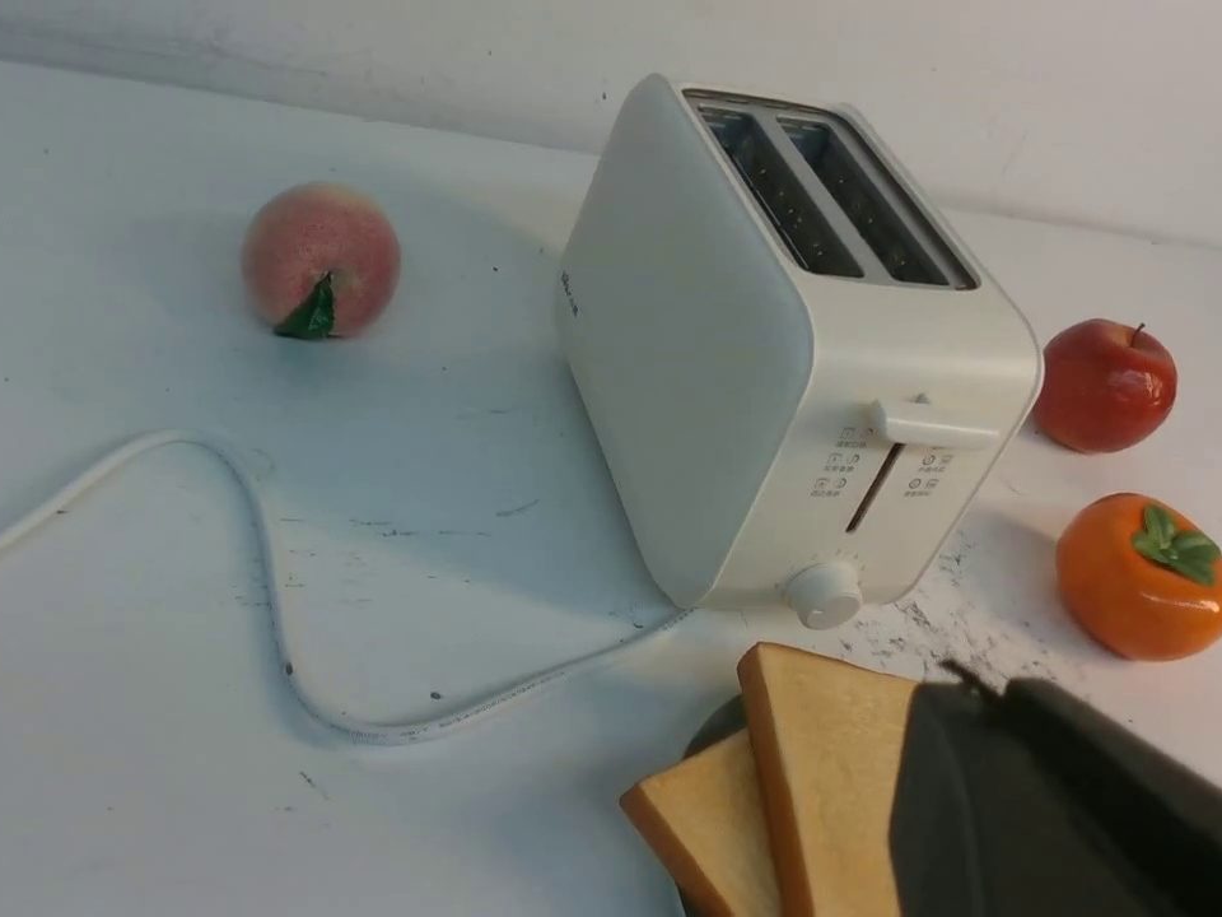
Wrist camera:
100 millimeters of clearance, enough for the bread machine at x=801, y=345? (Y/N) N
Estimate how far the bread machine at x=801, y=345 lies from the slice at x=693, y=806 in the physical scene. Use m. Around 0.171 meters, point to point.
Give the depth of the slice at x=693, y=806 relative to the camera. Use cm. Approximately 40.9 centimeters.
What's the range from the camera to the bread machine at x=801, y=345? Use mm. The bread machine at x=801, y=345 sits about 422 millimeters away.
